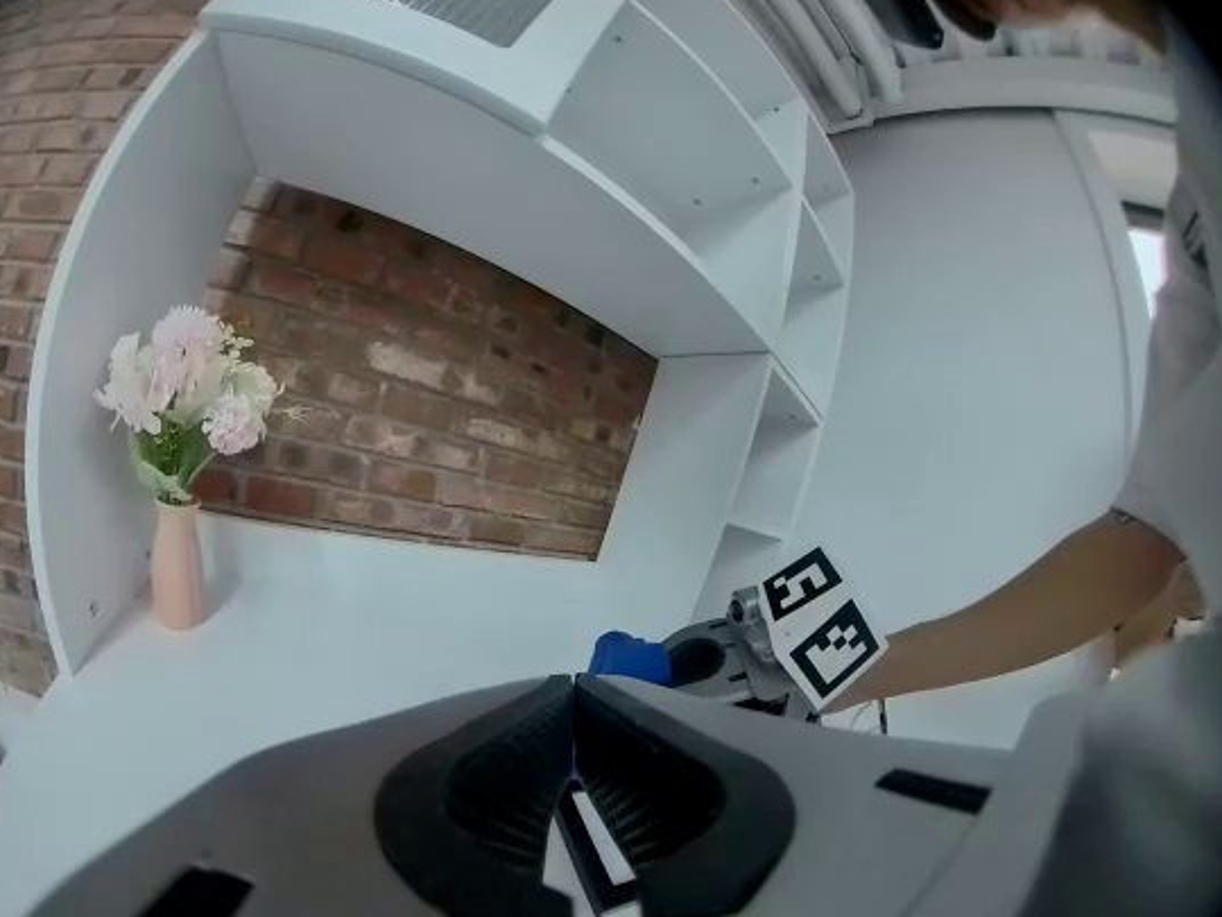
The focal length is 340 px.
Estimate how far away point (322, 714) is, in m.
0.314
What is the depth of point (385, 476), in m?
0.501
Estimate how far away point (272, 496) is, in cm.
41.1
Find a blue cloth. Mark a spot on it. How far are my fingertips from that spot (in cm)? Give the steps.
Where the fingertips would meet: pixel (596, 661), depth ≈ 11.0 cm
Blue cloth: pixel (621, 655), depth ≈ 25.4 cm
Ahead = object depth - fingertip depth = 25.4 - 11.0 = 14.4 cm
Right of the fingertips ≈ 2.9 cm
Down from the fingertips ≈ 6.5 cm
Total distance = √(ahead² + right² + down²) = √(14.4² + 2.9² + 6.5²) = 16.1 cm
